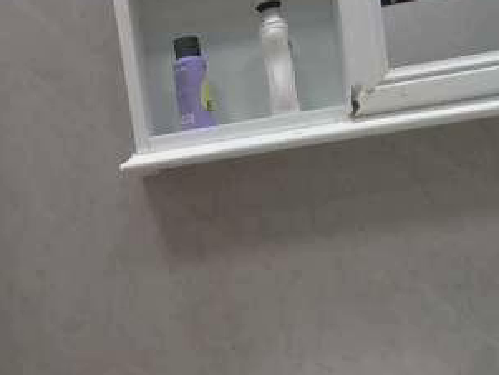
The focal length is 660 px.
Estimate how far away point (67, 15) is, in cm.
93.3
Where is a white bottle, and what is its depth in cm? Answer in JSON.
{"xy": [272, 29], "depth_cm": 81.7}
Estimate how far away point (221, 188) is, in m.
0.931
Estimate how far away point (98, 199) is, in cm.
95.9
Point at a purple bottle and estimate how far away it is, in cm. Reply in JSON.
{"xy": [191, 67], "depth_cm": 83.1}
